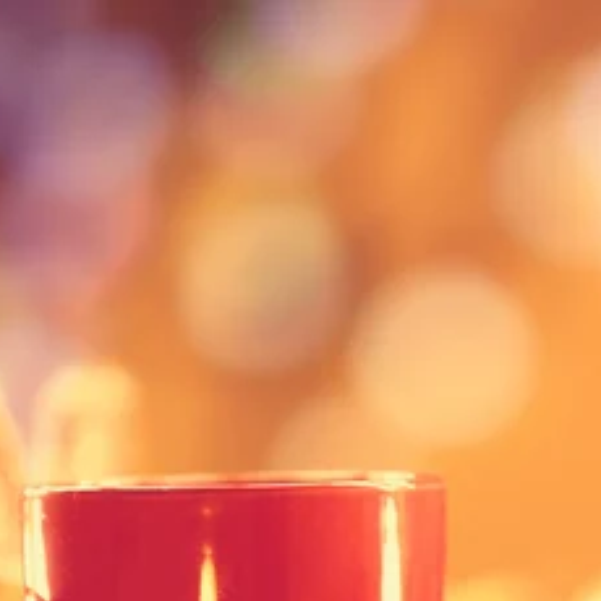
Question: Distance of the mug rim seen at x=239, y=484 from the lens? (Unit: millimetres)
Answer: Roughly 679 mm

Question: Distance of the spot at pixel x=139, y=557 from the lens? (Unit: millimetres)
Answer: Roughly 674 mm

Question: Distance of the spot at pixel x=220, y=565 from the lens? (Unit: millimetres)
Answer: Roughly 672 mm

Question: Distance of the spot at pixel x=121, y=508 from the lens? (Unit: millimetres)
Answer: Roughly 675 mm

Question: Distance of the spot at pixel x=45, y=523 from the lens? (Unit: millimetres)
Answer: Roughly 685 mm

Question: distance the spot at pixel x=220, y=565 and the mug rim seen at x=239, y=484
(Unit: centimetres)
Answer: Roughly 2 cm

